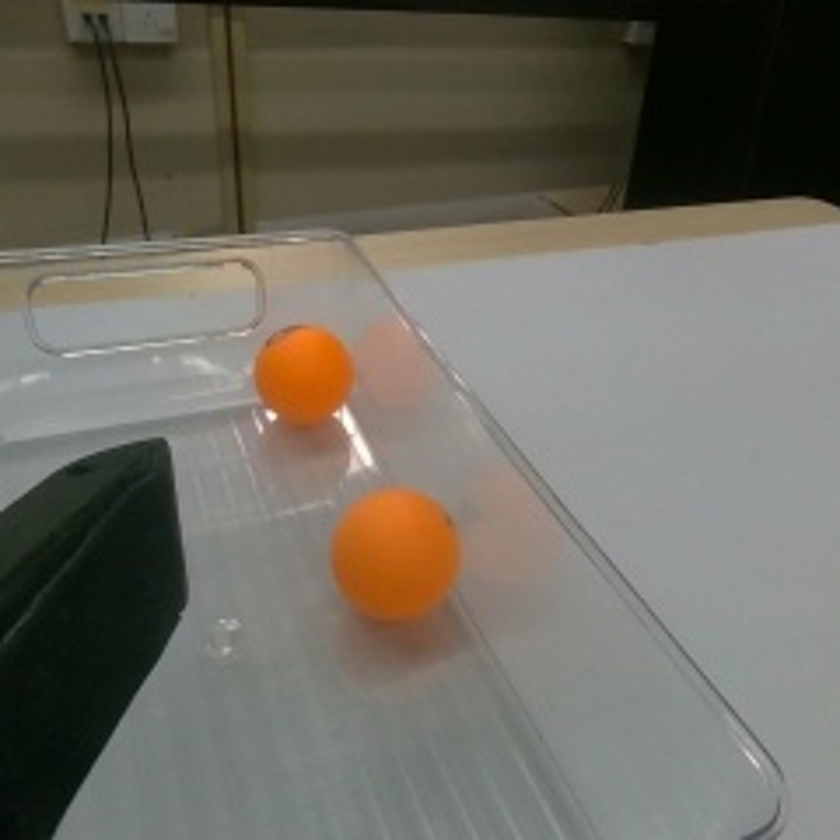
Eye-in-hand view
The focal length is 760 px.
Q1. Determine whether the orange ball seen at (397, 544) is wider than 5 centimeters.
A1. no

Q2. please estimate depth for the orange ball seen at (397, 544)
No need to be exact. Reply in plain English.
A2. I'd estimate 22 centimeters.

